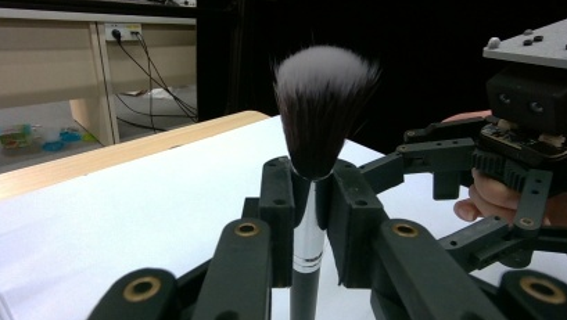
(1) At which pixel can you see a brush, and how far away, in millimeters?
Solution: (315, 155), 86mm
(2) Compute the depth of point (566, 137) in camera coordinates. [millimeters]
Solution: It's roughly 170mm from the lens.
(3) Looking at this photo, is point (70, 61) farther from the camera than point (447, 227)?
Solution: yes
